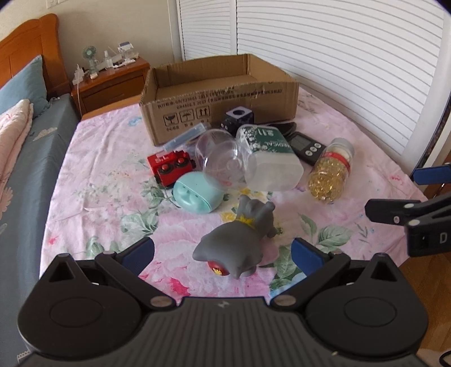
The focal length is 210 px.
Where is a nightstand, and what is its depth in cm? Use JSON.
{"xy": [113, 82], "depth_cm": 93.5}
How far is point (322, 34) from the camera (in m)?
0.41
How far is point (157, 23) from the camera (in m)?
1.11
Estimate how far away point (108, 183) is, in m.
0.27
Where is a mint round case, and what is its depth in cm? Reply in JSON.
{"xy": [197, 195], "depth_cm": 22.4}
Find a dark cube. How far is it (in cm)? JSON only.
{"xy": [238, 118], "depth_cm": 27.5}
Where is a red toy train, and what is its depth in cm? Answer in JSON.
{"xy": [172, 166], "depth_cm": 24.8}
